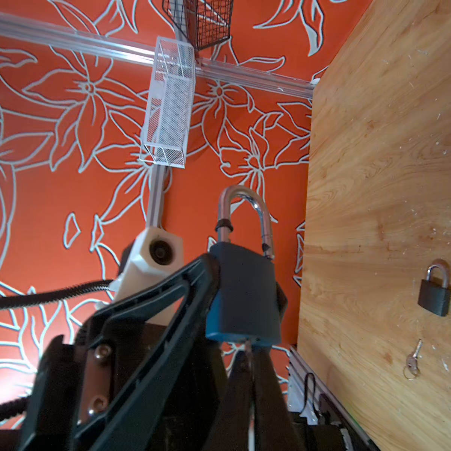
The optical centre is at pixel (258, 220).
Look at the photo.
> Report x, y, z in inches for the small key, relative to the camera, with axes x right, y down, z forward.
7.7, 6.3, 12.2
> Output the position of the lock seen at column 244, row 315 relative to the camera: x, y, z in inches, axes x right, y down, z forward.
-0.1, 1.4, 3.8
> In the camera's frame, with x right, y down, z forward, what is the (x, y, z) position of the dark padlock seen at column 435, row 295 in inches?
7.9, 3.1, 11.0
